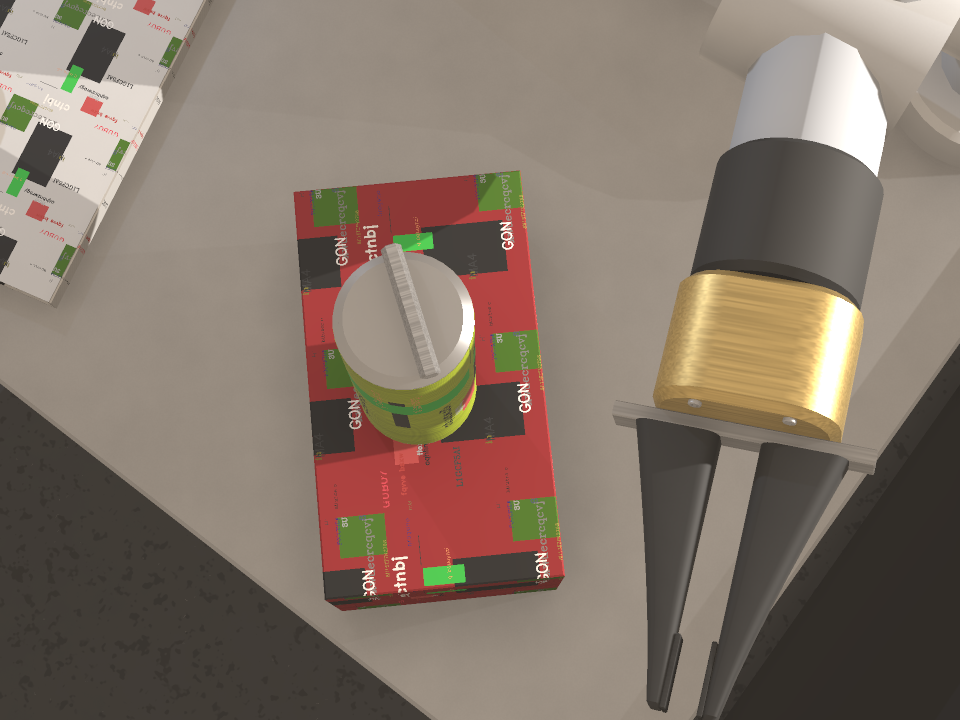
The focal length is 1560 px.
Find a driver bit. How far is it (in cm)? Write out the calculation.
Location: (410, 311)
Opposite edges: (389, 244), (431, 377)
Apparent size = sqrt((431 - 389)**2 + (377 - 244)**2) = 139 px
Physical size ~ 5.2 cm
Distance from the camera = focal length * physical size / apparent size = 1560 * 5.2 / 139 = 58.4 cm
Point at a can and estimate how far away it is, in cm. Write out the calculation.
Location: (391, 354)
Opposite edges: (339, 350), (474, 346)
Apparent size = sqrt((474 - 339)**2 + (350 - 346)**2) = 135 px
Physical size ~ 5.0 cm
Distance from the camera = focal length * physical size / apparent size = 1560 * 5.0 / 135 = 57.8 cm
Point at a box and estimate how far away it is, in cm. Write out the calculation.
Location: (463, 481)
Opposite edges: (310, 402), (542, 380)
Apparent size = sqrt((542 - 310)**2 + (402 - 380)**2) = 233 px
Physical size ~ 10.6 cm
Distance from the camera = focal length * physical size / apparent size = 1560 * 10.6 / 233 = 71.0 cm
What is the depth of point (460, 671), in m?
0.768
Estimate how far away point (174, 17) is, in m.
0.830
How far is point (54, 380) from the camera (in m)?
0.800
